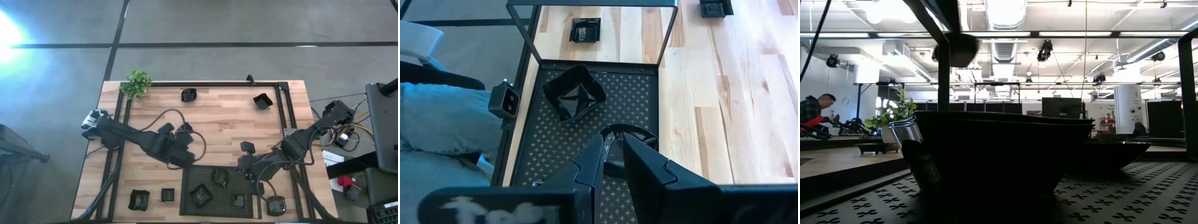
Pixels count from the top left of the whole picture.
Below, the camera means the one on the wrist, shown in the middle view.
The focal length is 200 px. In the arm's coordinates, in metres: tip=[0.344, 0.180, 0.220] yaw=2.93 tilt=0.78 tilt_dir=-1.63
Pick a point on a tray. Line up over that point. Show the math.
Tray: pixel (575, 93)
Spot straight below the gripper: (626, 180)
Offset right in the image ≈ -0.088 m
Offset up in the image ≈ 0.151 m
Image right, in the arm's axes = (cos(yaw), sin(yaw)) = (cos(2.93), sin(2.93)) = (-0.978, 0.210)
Image up, in the arm's axes = (-sin(yaw), cos(yaw)) = (-0.210, -0.978)
Move = offset right * image right + offset up * image up = -0.088 * (-0.978, 0.210) + 0.151 * (-0.210, -0.978) = (0.054, -0.166) m
Target = tip + move = (0.344, 0.180) + (0.054, -0.166) = (0.398, 0.014) m
Length of the move = sqrt(0.054^2 + (-0.166)^2) = 0.175 m
Already lined up (within 0.02 m)? 0.175 >= 0.02, so no
